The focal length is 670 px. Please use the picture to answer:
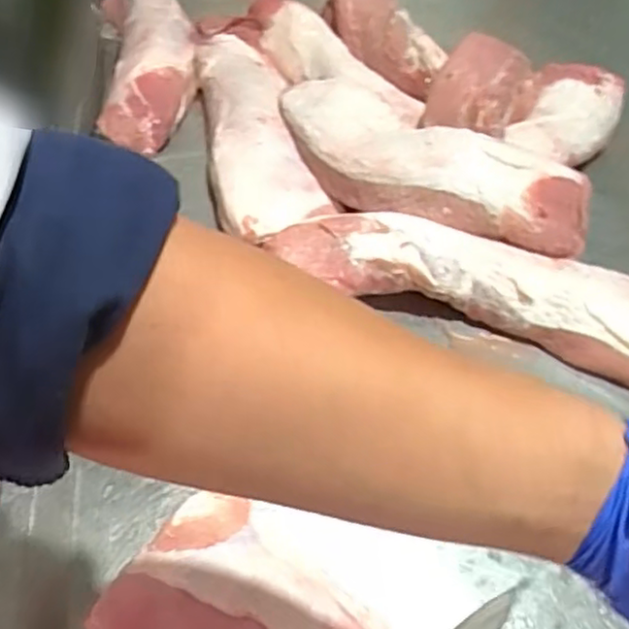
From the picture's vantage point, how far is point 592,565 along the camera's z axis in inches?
9.37

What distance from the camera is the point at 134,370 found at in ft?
0.710

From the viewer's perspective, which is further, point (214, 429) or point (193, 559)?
point (193, 559)

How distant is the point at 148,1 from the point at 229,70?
0.241 meters

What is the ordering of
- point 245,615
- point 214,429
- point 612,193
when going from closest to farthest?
1. point 214,429
2. point 245,615
3. point 612,193

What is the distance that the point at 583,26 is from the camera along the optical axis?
1268 mm

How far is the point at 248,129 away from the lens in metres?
0.790

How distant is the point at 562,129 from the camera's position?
86.0 centimetres

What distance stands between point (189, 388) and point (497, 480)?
108 mm

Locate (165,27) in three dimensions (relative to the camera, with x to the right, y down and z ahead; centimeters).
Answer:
(-21.8, -42.0, 98.4)

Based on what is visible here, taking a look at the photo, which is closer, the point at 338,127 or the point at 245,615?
the point at 245,615

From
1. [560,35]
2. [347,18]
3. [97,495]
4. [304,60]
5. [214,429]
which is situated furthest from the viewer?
[560,35]

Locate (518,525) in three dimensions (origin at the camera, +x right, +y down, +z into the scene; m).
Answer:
(0.072, 0.074, 0.236)

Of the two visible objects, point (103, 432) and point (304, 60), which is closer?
point (103, 432)

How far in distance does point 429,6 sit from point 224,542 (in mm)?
1216

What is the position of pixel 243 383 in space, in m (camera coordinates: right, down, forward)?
(-0.023, 0.023, 0.220)

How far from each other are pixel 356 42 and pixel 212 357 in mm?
913

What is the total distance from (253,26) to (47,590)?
2.793 ft

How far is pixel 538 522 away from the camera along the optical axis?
9.21 inches

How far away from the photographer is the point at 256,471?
0.234m

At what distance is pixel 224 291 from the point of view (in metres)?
0.222

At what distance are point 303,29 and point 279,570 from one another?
2.640 feet

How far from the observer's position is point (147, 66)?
0.882m
